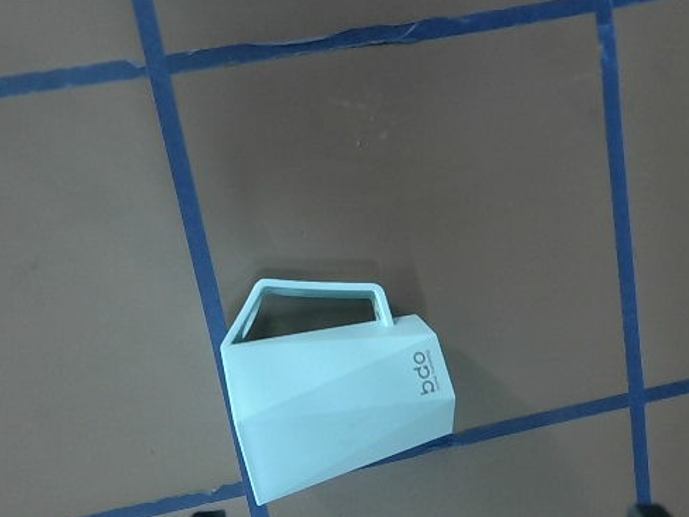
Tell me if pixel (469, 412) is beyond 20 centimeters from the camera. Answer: yes
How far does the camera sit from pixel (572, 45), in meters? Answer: 0.363 meters from the camera.
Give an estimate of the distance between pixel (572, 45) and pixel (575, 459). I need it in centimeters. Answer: Approximately 25.0 centimeters.
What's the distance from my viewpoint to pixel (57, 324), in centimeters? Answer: Approximately 35.5 centimeters.
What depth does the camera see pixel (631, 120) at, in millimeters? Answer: I'd say 373 millimeters.
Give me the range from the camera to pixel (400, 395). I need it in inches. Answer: The depth is 12.3 inches.
